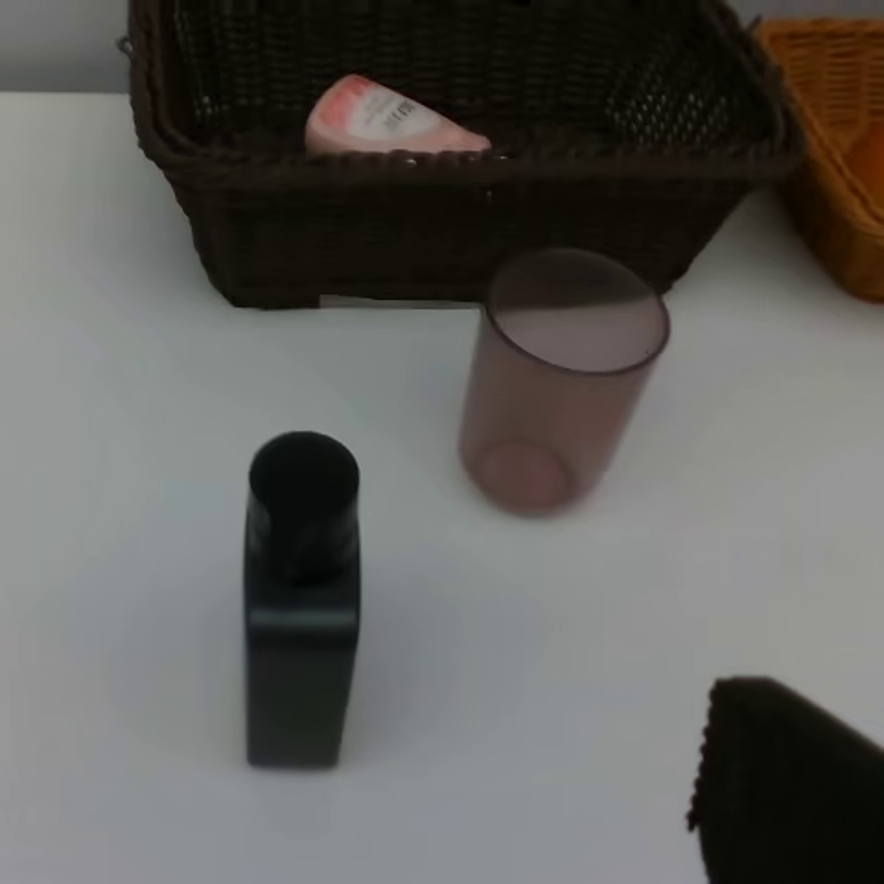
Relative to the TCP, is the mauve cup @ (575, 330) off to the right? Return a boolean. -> True
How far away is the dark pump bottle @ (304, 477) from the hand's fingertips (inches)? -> 6.8 inches
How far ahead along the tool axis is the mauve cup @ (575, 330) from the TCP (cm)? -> 31.3 centimetres
